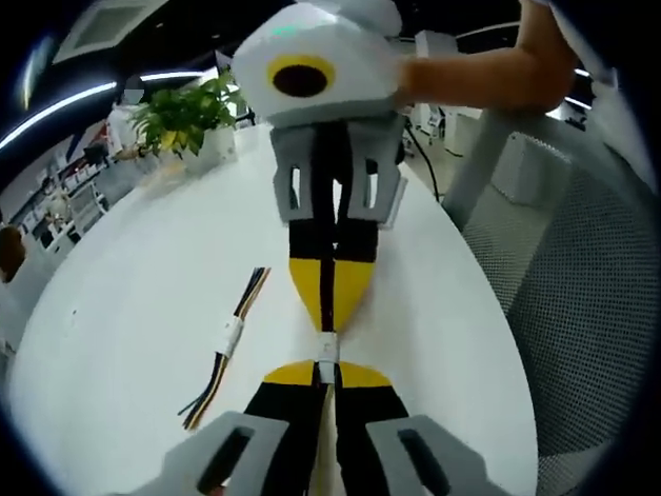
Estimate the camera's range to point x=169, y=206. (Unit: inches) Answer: Roughly 16.4 in from the viewpoint.
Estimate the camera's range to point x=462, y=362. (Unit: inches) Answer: Roughly 4.7 in from the viewpoint.
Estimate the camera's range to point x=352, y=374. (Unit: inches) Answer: Roughly 3.5 in from the viewpoint.
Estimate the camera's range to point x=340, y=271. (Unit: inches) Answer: Roughly 4.9 in from the viewpoint.
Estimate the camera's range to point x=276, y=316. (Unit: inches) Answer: Roughly 6.7 in from the viewpoint.
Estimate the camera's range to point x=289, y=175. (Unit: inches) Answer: Roughly 5.2 in from the viewpoint.
